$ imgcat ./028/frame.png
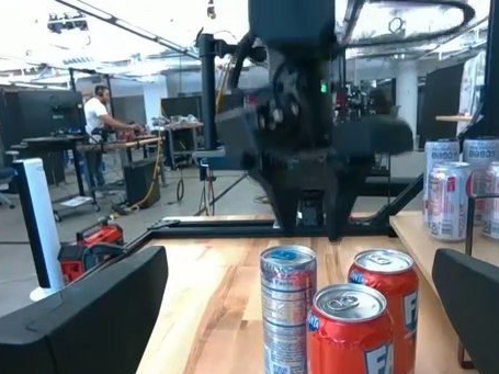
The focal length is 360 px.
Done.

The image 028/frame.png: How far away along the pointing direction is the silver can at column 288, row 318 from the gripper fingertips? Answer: I'd say 17 cm.
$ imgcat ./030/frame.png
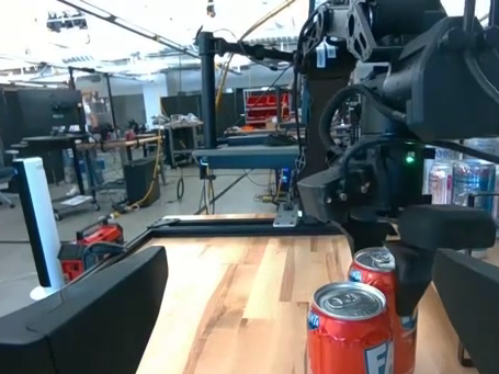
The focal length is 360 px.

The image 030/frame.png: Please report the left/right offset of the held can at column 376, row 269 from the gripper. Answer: Best guess: 8 cm to the right.
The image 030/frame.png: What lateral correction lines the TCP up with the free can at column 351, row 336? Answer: 5 cm to the right to line up with the free can at column 351, row 336.
